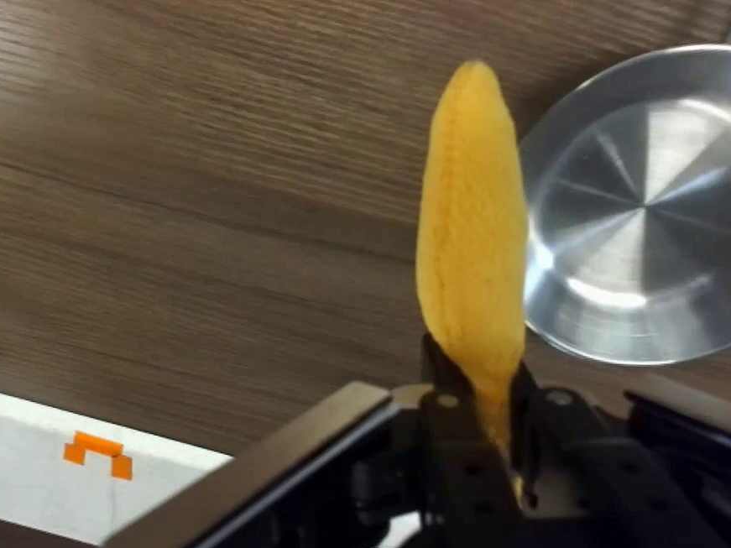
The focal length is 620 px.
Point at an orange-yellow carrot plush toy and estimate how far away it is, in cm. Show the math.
Location: (471, 236)
Edges: (416, 256), (524, 259)
Apparent size = sqrt((524 - 416)^2 + (259 - 256)^2) = 108 px
Real size ≈ 2.7 cm
Depth = focal length * real size / apparent size = 620 * 2.7 / 108 = 15.5 cm
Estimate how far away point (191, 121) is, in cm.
28.5
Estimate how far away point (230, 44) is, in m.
0.266
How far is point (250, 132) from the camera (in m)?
0.284
